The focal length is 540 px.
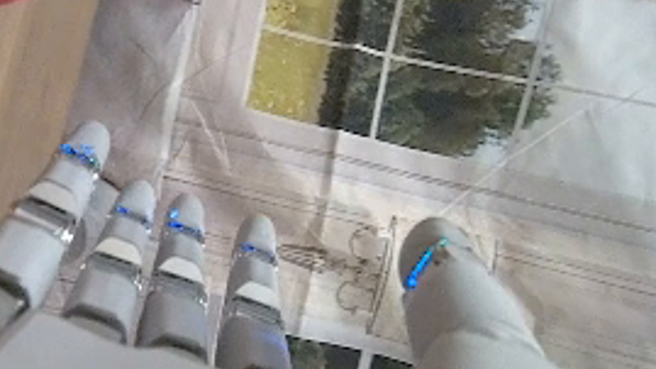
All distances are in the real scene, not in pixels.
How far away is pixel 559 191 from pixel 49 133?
1.536 feet

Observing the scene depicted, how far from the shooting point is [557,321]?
58.2 centimetres

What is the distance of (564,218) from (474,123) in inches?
4.62

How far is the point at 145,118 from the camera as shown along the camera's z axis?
49.7 cm

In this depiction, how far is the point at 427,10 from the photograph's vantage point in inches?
22.07

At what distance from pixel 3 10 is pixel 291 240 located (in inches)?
12.75

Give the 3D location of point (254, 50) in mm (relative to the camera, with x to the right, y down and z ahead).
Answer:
(-75, -118, 527)

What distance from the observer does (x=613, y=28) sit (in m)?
0.57

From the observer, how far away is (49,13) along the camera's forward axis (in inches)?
13.86

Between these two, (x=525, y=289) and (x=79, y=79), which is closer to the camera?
(x=79, y=79)

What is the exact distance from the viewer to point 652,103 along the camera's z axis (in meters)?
0.57

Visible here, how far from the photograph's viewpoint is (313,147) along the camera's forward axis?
1.745 feet

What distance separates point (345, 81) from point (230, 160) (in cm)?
13.0

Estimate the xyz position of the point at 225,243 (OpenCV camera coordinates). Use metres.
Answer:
(-0.102, 0.053, 0.517)

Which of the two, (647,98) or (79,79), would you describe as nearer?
(79,79)

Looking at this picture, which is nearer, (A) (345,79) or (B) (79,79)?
(B) (79,79)

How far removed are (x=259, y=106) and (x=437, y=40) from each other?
17.8 centimetres

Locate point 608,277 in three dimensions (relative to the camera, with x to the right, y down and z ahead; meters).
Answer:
(0.251, 0.084, 0.579)

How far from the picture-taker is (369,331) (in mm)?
551

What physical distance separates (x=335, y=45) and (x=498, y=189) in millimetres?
202

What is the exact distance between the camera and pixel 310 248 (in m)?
0.53
